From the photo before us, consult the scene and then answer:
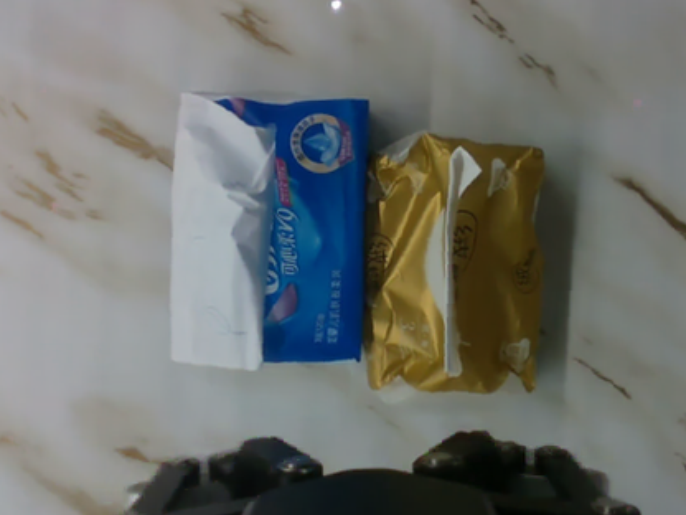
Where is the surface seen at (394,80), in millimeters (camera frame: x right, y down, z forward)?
(29, -100, 417)

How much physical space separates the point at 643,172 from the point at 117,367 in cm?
31.6

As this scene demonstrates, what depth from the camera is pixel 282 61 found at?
0.420 m

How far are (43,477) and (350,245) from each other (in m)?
0.222

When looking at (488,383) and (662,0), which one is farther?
(662,0)

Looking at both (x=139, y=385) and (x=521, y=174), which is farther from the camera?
(x=139, y=385)

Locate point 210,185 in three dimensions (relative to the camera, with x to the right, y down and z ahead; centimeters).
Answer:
(-6.5, -3.5, 36.7)

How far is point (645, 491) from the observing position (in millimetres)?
417

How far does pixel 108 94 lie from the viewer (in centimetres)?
42.5

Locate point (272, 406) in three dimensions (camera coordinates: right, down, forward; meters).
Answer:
(-0.039, 0.084, 0.426)

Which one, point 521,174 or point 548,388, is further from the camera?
point 548,388

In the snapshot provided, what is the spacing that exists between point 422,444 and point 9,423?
0.233m

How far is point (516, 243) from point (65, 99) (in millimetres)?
263

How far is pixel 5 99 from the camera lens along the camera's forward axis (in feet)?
1.404

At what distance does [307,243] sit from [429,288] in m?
0.065

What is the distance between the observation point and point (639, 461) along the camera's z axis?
41.7cm

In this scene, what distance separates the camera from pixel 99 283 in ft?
1.406

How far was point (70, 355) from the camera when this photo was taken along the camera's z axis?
16.95 inches

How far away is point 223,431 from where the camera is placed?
1.402 feet

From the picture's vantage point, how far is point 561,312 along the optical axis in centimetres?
41.7

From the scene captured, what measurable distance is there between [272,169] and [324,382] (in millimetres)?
129
